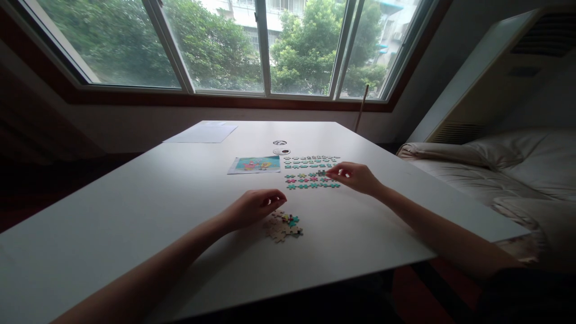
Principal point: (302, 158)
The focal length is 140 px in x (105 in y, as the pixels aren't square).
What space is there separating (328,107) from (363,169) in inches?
61.94

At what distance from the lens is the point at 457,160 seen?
128.1 centimetres

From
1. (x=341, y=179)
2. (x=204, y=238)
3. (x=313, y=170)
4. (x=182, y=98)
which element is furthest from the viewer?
(x=182, y=98)

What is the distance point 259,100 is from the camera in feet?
4.616

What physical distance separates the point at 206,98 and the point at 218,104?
0.110 m

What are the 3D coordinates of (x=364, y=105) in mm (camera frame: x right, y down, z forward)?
(756, -861, 1681)

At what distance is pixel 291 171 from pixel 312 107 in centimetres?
143.2

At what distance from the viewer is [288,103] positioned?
4.827 feet

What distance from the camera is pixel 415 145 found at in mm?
1352

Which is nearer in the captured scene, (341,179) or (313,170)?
(341,179)

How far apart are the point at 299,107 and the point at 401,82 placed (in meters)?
1.266

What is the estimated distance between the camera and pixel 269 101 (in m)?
1.416

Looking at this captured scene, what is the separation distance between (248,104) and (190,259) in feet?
5.303

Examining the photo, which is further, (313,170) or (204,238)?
(313,170)

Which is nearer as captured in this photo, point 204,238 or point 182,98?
point 204,238

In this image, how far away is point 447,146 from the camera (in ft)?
4.431

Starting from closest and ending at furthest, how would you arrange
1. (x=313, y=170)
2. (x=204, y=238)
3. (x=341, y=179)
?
(x=204, y=238) < (x=341, y=179) < (x=313, y=170)

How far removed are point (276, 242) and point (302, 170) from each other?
241 mm

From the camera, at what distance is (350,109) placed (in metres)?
1.685

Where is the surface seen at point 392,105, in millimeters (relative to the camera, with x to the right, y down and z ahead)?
(1192, -943, 1841)

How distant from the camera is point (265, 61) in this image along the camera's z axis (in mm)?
1230

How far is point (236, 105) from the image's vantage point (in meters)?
1.433

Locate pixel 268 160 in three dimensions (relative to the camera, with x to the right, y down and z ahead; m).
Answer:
(-0.116, 0.008, 0.468)
